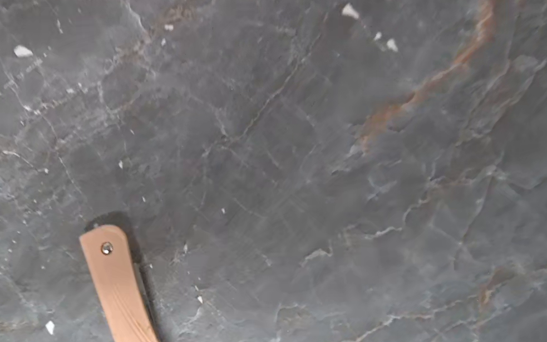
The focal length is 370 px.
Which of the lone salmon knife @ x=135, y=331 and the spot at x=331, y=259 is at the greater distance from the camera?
The spot at x=331, y=259
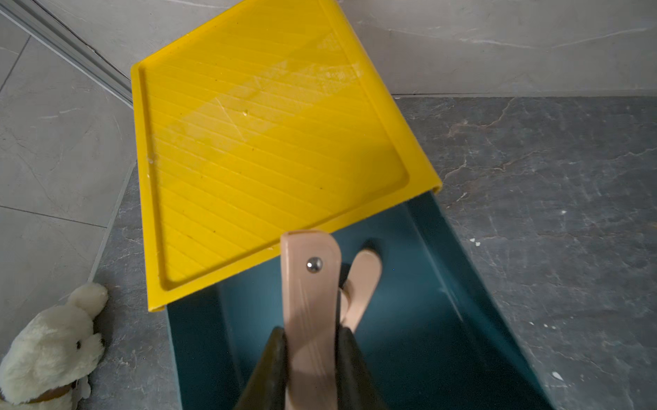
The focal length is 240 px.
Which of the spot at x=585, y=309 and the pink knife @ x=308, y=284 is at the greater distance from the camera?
The spot at x=585, y=309
